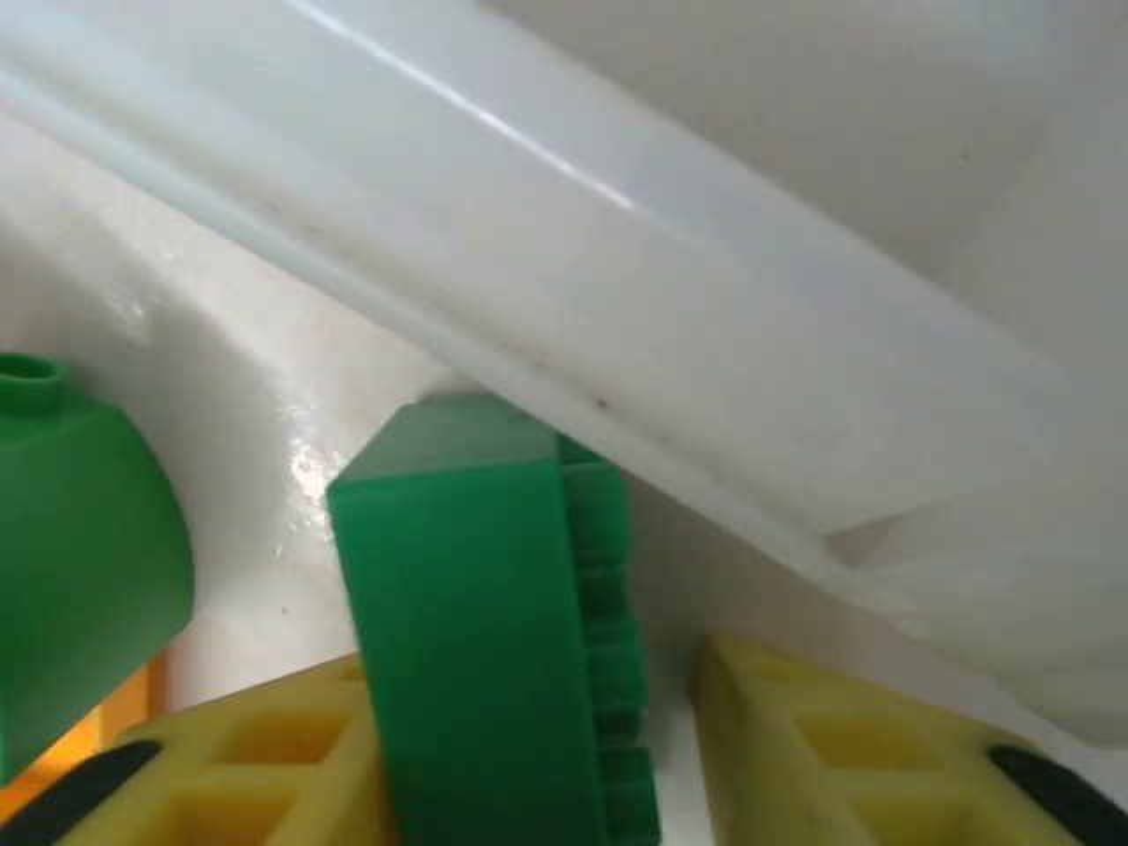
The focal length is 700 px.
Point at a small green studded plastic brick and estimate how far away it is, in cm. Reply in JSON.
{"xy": [480, 524], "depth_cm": 5.4}
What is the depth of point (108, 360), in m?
0.090
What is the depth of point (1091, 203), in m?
0.072
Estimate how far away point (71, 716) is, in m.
0.075
